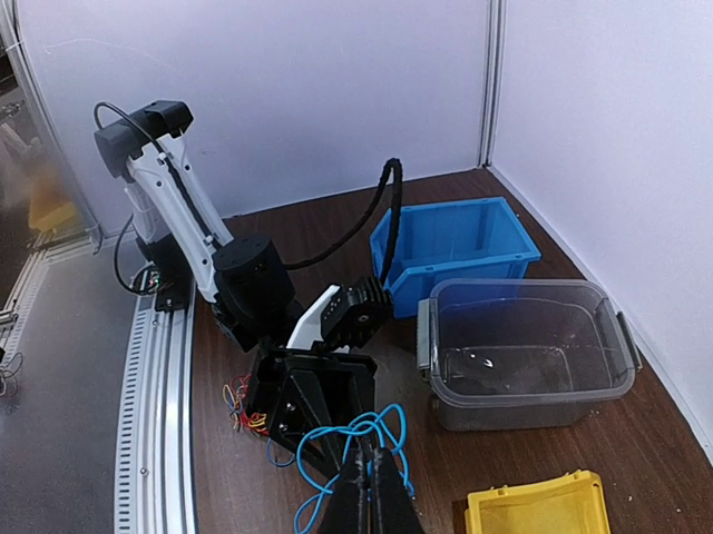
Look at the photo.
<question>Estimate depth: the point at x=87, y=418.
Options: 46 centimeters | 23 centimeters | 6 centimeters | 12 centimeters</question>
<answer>46 centimeters</answer>
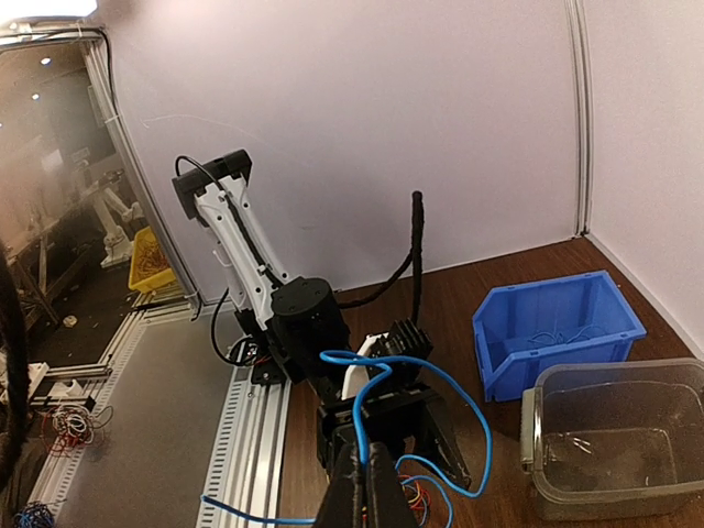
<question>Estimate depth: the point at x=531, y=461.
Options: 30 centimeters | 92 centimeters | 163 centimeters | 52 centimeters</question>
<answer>30 centimeters</answer>
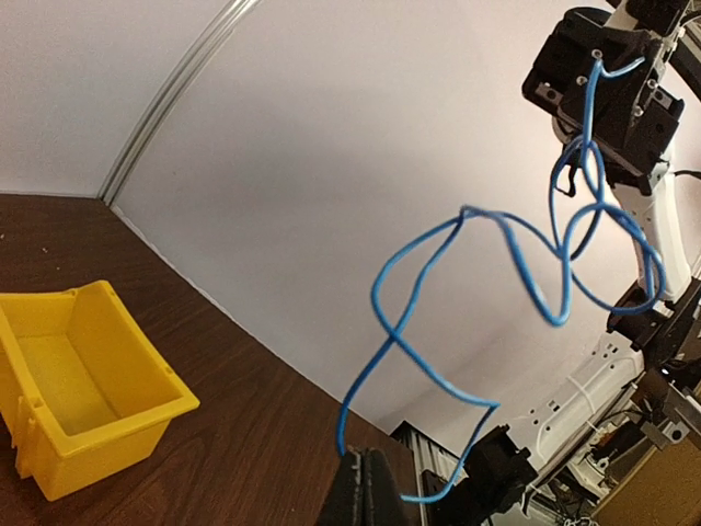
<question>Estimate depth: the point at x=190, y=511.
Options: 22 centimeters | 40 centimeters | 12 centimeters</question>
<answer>22 centimeters</answer>
